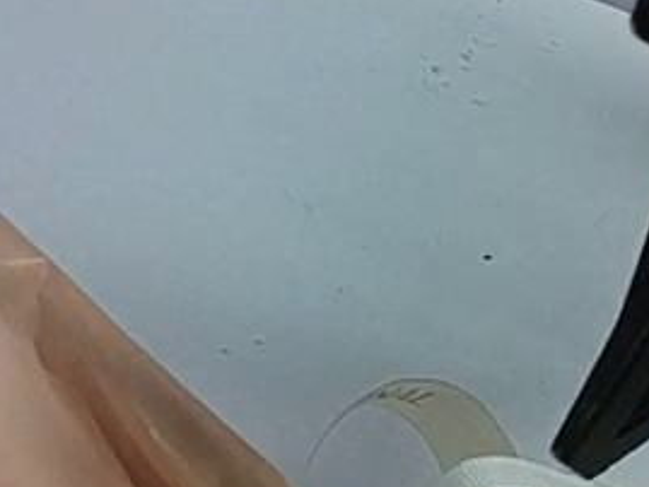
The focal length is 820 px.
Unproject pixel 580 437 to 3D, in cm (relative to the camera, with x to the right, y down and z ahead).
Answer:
(5.4, 4.2, 16.5)

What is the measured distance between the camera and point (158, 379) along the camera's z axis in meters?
0.190

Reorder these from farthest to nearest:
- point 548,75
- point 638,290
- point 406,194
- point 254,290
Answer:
point 548,75
point 406,194
point 254,290
point 638,290

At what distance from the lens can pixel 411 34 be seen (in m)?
0.462

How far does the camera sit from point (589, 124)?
427 millimetres

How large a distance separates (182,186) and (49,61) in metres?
0.114

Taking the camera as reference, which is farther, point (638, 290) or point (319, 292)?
point (319, 292)

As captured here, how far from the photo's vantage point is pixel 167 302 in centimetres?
31.0

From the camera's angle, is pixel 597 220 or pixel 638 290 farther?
pixel 597 220

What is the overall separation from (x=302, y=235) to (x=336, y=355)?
0.061 metres

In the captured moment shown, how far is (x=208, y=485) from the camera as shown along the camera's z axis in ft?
0.582

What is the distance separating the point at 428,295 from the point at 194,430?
0.535 ft

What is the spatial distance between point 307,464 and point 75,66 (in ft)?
0.788

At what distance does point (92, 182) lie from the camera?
34.9cm

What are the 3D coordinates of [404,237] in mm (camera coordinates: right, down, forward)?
(34, -3, 351)

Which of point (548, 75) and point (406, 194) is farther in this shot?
point (548, 75)

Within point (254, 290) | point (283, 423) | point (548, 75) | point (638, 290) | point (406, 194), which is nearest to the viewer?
point (638, 290)

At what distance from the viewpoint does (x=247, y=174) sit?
36.4 cm

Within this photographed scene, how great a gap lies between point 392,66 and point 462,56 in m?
0.046

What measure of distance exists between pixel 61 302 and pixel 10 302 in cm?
1.2

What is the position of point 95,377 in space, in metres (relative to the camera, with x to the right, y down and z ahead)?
(-0.052, 0.030, 0.179)

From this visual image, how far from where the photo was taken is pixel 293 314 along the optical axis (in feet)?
1.033

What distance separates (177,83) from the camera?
401 mm
